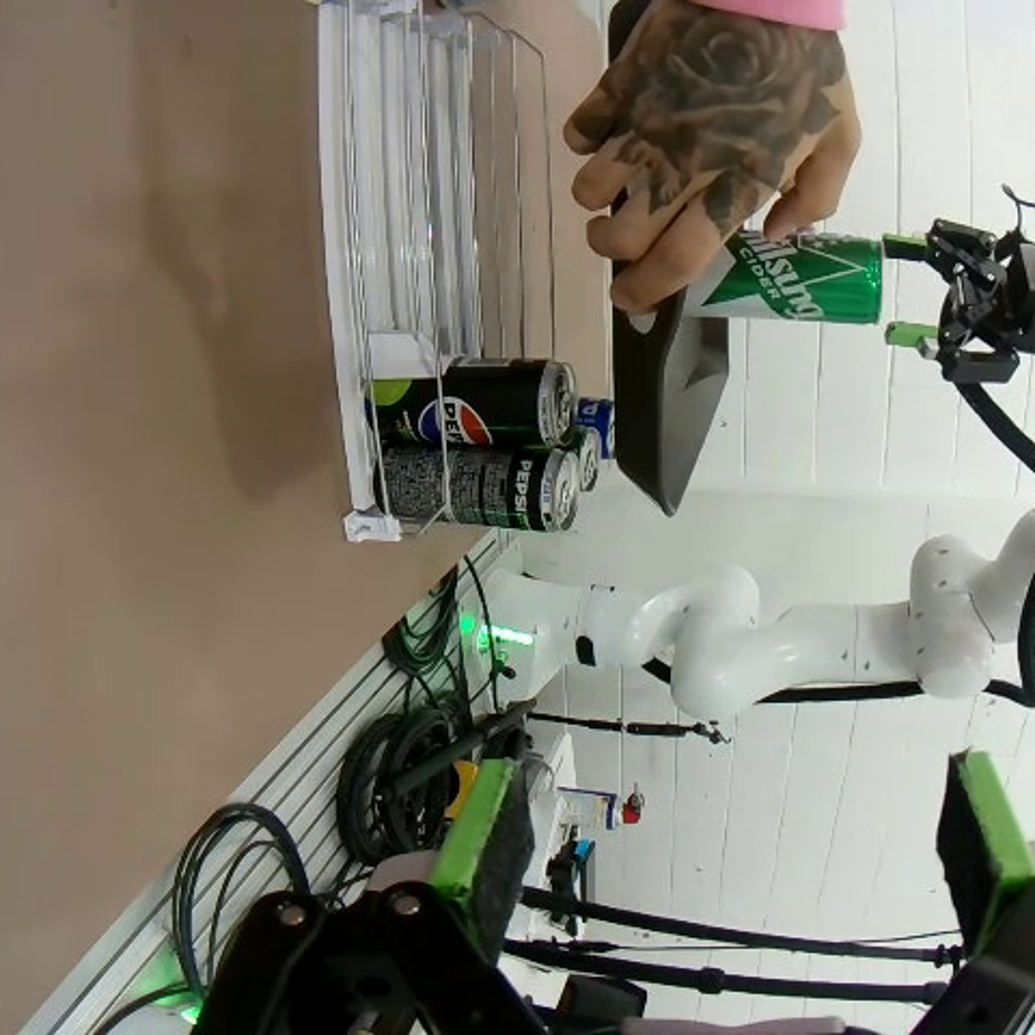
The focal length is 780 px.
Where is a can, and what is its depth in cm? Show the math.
Pixel: (497, 399)
Edge pixels: (374, 403), (576, 403)
Span in pixels = 576 - 374 = 202 px
Actual span ≈ 13.3 cm
Depth = focal length · actual span / span in pixels = 780 · 13.3 / 202 = 51.4 cm
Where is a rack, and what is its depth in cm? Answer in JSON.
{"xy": [434, 98], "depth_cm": 53.9}
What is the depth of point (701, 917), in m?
2.535
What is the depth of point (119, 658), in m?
0.316
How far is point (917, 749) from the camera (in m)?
2.125
